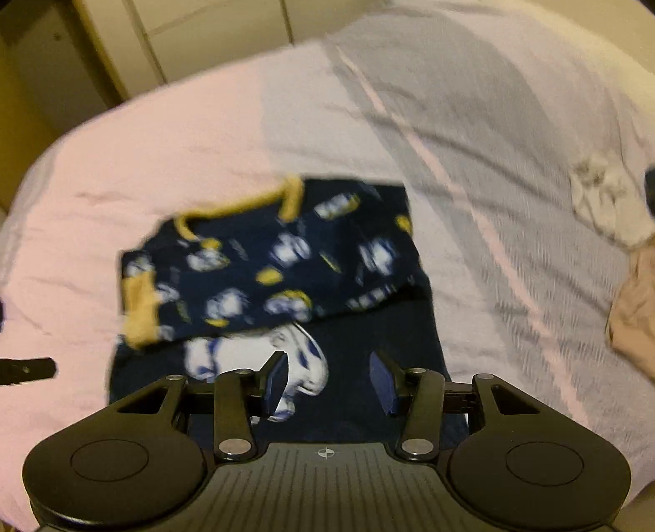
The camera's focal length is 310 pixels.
Operator: between the spot at (386,313) and the spot at (539,132) which is further from camera
Answer in a sentence.
Robot: In terms of distance to the camera, between the spot at (386,313) and the spot at (539,132) the larger belongs to the spot at (539,132).
Operator: In this picture, how far from the camera is the spot at (345,191)? Tell me briefly.
Robot: The depth of the spot at (345,191) is 42 centimetres.
Operator: Tell me how far into the scene the spot at (359,305) sits, measured from the camera. Tell me briefly.
Robot: The spot at (359,305) is at a depth of 32 centimetres.
Operator: Is the spot at (566,271) nearer the camera than the spot at (139,258), or is it the reverse? Answer in a sentence.
Robot: Of the spot at (566,271) and the spot at (139,258), nearest the camera position is the spot at (566,271).
Operator: Looking at this photo, what's the depth of the spot at (226,47)? Answer in a sentence.
Robot: The distance from the camera to the spot at (226,47) is 149 centimetres.
